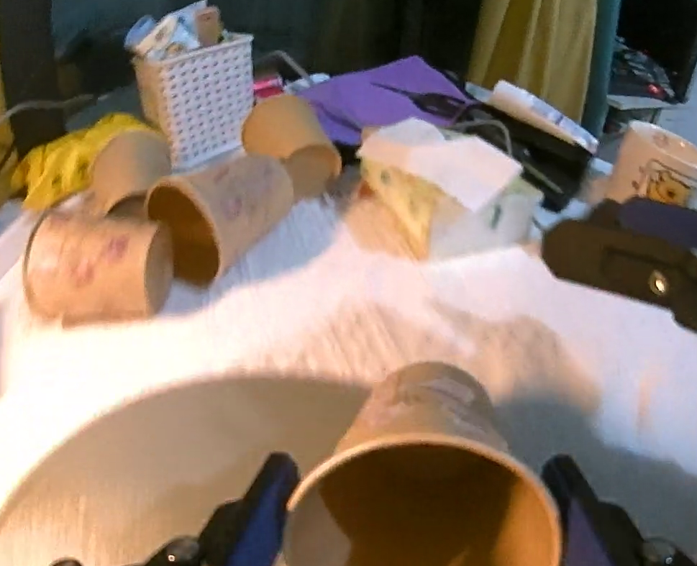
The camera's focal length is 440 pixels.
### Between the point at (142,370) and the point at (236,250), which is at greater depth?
point at (236,250)

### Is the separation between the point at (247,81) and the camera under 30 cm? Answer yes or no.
No.

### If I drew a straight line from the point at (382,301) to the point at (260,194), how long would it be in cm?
10.2

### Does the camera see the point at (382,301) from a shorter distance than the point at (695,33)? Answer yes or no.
Yes.

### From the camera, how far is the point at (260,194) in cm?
27.2

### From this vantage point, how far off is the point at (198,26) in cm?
35.8

